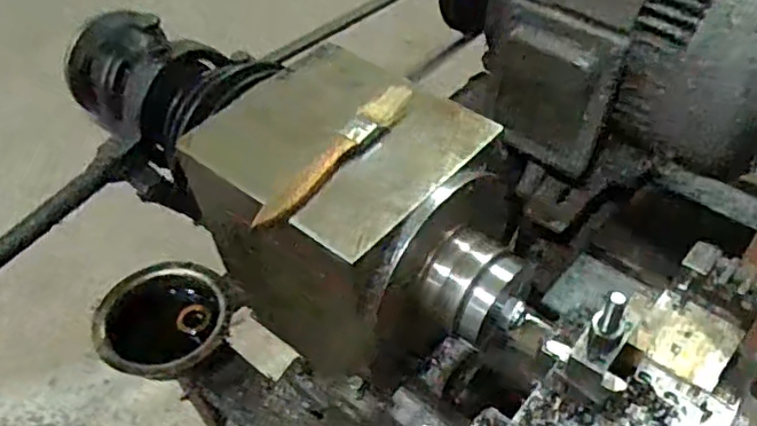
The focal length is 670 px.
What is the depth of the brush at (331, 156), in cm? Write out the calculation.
Edge pixels: (255, 228), (410, 85)
Real size across the view ≈ 13.8 cm
Size in the image = √((410 - 255)² + (228 - 85)²) = 211 px
Distance = focal length × real size / size in the image = 670 × 13.8 / 211 = 43.8 cm
